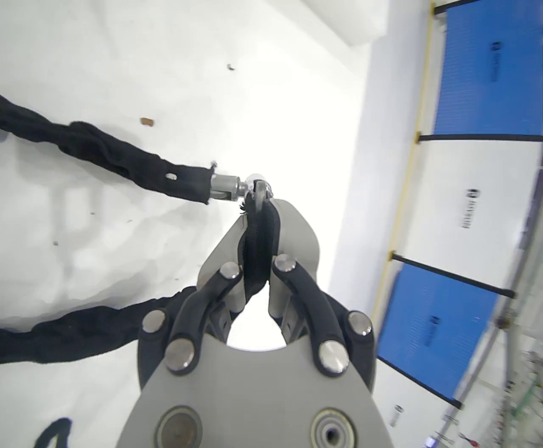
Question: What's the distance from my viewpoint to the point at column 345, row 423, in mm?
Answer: 45 mm

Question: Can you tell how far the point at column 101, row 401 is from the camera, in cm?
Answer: 17.0 cm

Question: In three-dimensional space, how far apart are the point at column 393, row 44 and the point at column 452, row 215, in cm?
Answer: 174.9 cm

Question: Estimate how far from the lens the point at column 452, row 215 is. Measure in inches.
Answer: 80.4 in

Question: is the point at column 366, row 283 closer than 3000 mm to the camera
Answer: yes

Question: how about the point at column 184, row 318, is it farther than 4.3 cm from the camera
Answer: yes

